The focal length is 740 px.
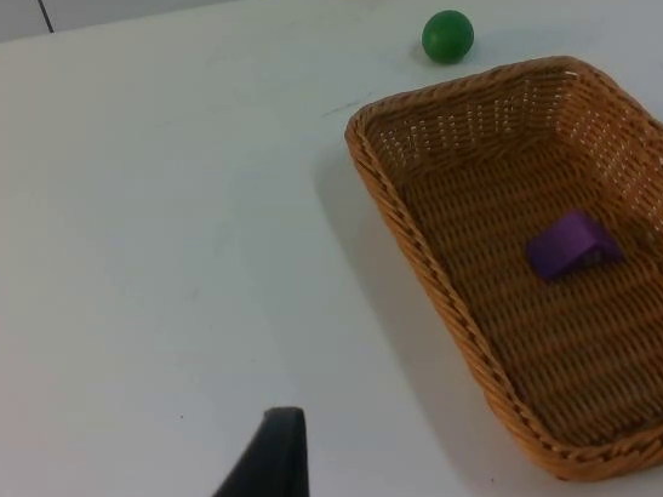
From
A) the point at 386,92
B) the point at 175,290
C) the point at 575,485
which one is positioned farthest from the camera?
the point at 386,92

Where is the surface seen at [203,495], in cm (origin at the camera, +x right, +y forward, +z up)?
(-7.1, 41.4, -13.7)

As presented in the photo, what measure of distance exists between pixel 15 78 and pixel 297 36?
263 millimetres

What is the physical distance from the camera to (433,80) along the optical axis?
0.654m

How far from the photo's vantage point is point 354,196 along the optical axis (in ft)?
1.845

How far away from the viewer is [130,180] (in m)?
0.587

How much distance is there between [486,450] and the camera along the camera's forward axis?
0.423 m

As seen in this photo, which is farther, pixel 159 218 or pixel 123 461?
pixel 159 218

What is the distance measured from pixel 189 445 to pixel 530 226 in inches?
10.82

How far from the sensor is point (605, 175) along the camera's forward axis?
1.785 feet

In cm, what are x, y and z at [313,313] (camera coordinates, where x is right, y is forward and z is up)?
(-1.2, 49.1, -4.3)

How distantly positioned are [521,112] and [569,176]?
61 mm

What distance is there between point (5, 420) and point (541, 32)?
550 mm

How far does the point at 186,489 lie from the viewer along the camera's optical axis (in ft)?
1.366

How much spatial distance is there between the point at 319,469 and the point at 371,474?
0.029m

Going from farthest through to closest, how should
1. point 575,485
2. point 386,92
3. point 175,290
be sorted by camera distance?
point 386,92, point 175,290, point 575,485

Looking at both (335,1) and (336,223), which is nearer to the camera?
(336,223)

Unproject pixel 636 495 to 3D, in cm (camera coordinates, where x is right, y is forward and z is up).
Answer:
(16.4, 40.4, -13.3)

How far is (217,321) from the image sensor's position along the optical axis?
0.490 meters

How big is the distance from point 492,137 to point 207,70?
27.0cm

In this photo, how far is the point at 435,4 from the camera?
2.405ft

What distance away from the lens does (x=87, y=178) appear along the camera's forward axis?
589 millimetres

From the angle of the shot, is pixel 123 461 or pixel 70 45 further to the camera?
pixel 70 45
